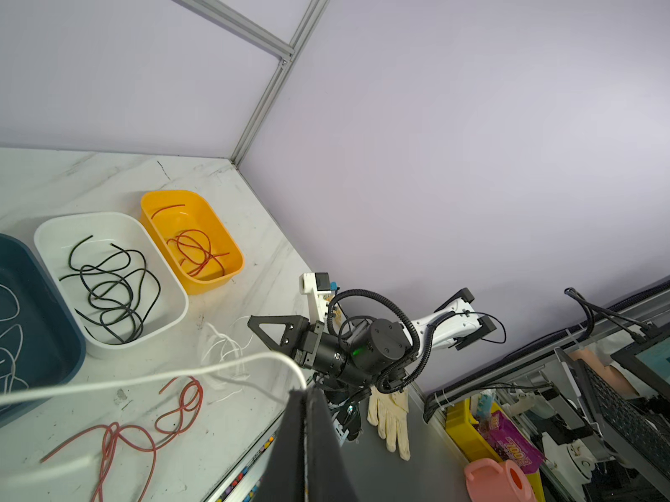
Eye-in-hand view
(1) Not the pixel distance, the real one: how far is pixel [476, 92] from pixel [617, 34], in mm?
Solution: 226 mm
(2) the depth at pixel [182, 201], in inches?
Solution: 26.1 in
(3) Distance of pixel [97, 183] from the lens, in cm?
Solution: 58.0 cm
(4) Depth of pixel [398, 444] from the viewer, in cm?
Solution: 71.3 cm
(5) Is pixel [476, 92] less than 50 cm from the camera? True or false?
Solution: false
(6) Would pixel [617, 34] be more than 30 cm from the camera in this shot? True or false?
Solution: true
